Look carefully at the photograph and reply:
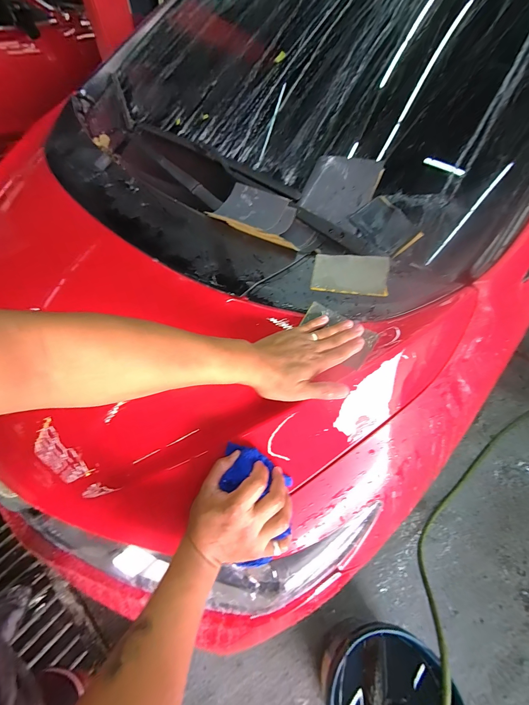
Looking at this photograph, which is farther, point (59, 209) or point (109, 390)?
point (59, 209)

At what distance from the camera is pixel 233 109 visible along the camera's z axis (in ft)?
2.39

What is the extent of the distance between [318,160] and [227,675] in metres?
1.44

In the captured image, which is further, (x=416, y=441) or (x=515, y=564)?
(x=515, y=564)

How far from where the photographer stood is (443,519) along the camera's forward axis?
3.876ft

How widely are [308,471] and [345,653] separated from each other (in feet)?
2.10

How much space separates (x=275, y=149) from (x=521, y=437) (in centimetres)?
164.3

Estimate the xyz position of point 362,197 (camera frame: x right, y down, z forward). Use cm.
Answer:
(19.1, -30.0, 56.4)

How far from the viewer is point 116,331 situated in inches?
11.04

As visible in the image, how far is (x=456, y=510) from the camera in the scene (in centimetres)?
119.8

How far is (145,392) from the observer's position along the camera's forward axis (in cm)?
31.5

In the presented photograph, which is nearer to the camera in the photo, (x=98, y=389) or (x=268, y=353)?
(x=98, y=389)

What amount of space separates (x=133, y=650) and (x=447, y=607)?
122.3 centimetres

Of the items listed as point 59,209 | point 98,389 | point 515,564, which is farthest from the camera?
point 515,564

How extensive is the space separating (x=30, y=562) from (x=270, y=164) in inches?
62.71

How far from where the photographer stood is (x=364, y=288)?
0.47 metres

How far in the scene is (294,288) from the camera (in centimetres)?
48.6

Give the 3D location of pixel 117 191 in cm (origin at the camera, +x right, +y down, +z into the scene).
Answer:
(-34.5, -37.7, 68.2)

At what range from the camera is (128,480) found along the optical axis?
0.46 meters

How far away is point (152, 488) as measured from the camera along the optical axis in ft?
1.46

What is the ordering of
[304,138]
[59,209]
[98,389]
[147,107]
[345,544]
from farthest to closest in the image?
[147,107]
[59,209]
[304,138]
[345,544]
[98,389]

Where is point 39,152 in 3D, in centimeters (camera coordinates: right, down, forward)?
(-69.9, -62.1, 90.3)

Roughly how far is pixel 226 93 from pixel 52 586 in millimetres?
1680
